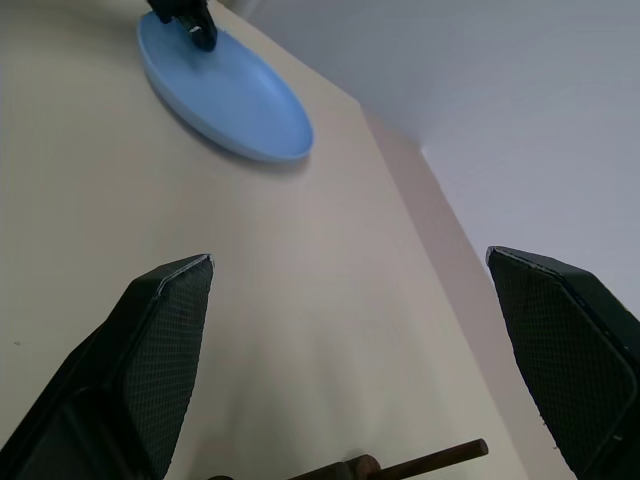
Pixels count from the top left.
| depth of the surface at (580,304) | 6.8 cm. |
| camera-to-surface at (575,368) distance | 6.8 cm. |
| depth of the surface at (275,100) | 45.8 cm. |
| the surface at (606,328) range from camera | 6.2 cm. |
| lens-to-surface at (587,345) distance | 6.5 cm. |
